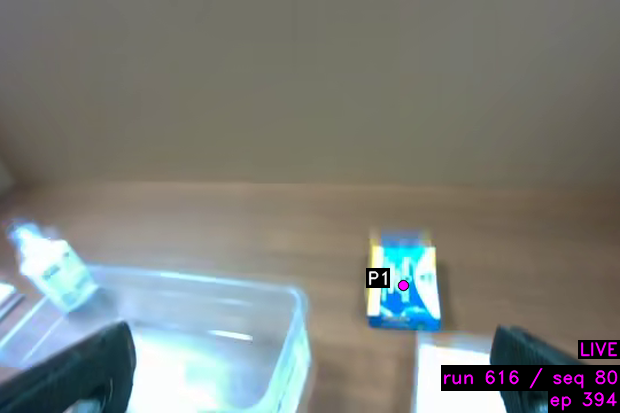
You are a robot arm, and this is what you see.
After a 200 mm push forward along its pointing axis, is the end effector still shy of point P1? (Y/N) Y
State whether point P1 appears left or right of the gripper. Hmm, right.
